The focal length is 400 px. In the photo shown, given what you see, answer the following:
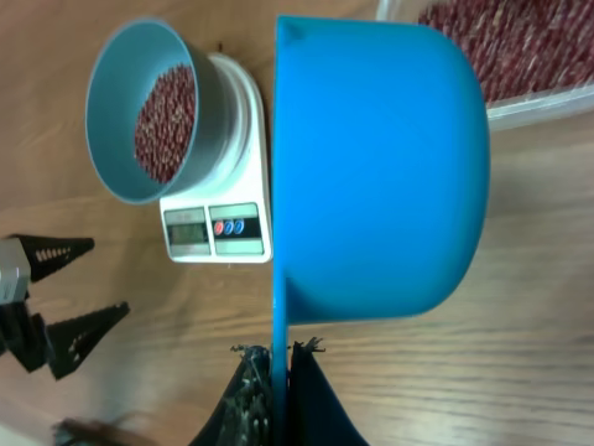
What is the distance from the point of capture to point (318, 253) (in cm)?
8.4

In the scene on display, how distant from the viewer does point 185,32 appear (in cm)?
47.2

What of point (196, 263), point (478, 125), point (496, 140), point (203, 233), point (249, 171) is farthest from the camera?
point (196, 263)

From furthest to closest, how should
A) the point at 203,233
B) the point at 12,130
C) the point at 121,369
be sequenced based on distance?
the point at 12,130
the point at 121,369
the point at 203,233

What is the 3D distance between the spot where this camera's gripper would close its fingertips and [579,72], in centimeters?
25.1

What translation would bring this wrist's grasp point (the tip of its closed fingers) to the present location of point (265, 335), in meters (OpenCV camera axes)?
(-0.032, 0.084, 0.331)

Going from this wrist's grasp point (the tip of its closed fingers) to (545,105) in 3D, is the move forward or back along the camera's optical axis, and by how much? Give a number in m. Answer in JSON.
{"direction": "forward", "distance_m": 0.130}

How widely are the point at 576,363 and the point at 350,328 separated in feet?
0.56

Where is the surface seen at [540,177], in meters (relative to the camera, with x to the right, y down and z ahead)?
(0.174, -0.032, 0.288)

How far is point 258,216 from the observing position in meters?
0.40

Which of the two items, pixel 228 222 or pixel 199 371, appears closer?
pixel 228 222

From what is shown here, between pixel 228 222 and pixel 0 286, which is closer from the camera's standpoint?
pixel 0 286

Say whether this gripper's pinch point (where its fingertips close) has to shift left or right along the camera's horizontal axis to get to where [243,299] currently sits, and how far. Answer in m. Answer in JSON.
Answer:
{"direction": "left", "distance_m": 0.057}

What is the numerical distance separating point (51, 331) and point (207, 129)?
8.71 inches

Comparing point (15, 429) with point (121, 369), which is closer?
point (121, 369)

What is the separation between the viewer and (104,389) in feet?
1.93

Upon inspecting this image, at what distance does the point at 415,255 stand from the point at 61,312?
714 millimetres

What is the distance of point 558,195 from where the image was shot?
28.3 cm

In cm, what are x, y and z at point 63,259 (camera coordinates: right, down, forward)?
(-25.9, 4.0, 43.8)

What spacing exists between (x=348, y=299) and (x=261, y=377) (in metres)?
0.03

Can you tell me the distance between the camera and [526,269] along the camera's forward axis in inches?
11.62

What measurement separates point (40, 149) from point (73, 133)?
0.11 meters

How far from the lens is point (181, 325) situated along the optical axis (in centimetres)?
49.5

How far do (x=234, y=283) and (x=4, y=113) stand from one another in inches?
24.47

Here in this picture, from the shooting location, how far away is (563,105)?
8.89 inches

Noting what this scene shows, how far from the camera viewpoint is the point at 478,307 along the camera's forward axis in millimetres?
313

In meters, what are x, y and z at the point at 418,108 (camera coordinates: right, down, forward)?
(0.026, -0.024, 0.084)
